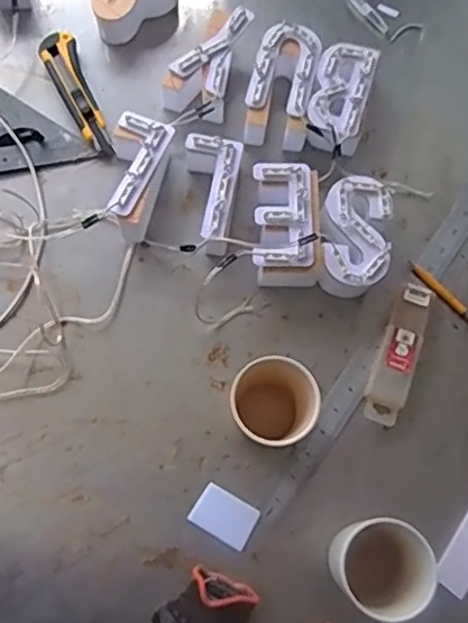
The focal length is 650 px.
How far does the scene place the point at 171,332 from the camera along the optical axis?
64.0 cm

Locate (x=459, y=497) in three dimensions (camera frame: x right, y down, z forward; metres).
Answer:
(0.209, 0.173, 0.615)

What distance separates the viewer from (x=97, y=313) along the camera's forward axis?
643mm

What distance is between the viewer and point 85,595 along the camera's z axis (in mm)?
568

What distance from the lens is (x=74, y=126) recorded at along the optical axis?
0.729 m

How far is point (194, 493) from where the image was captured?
23.65 inches

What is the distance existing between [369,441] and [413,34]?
477mm

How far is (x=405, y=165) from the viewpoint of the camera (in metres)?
0.718

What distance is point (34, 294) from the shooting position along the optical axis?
25.15 inches

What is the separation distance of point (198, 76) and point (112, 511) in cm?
46.1

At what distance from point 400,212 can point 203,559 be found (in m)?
0.393

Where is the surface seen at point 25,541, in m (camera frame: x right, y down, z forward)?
(-0.190, 0.209, 0.581)

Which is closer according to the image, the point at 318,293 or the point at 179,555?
the point at 179,555

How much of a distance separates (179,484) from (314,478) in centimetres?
12.8

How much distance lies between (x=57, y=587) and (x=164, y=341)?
0.242m

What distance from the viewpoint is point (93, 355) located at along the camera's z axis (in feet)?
2.061

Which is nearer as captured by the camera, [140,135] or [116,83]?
[140,135]

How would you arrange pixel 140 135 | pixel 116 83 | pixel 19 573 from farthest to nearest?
pixel 116 83 > pixel 140 135 > pixel 19 573

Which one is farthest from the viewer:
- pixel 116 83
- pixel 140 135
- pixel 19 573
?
pixel 116 83

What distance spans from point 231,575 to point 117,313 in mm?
267

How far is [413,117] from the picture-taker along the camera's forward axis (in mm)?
738

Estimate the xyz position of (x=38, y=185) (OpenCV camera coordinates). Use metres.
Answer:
(-0.210, -0.135, 0.682)

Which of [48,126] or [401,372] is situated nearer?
[401,372]
